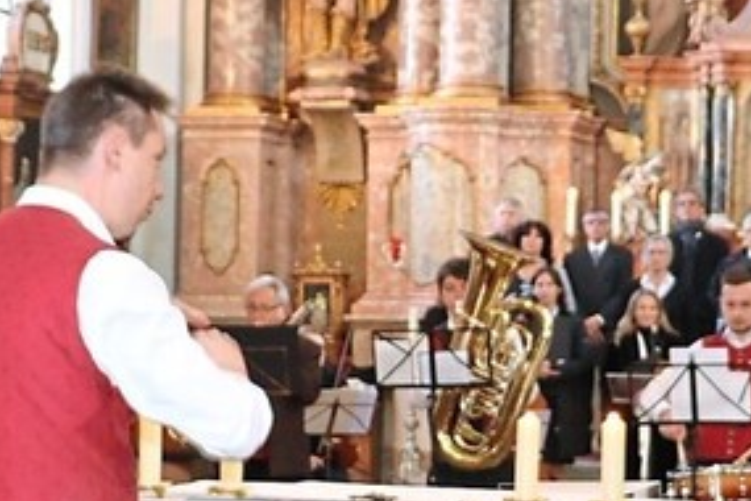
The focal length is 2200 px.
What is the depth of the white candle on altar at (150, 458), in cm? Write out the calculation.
Edges: (150, 420), (150, 489)
Real span ≈ 21.6 cm
Span in pixels = 489 − 420 = 69 px
Distance from the camera = focal length × real span / span in pixels = 2200 × 21.6 / 69 = 688.7 cm
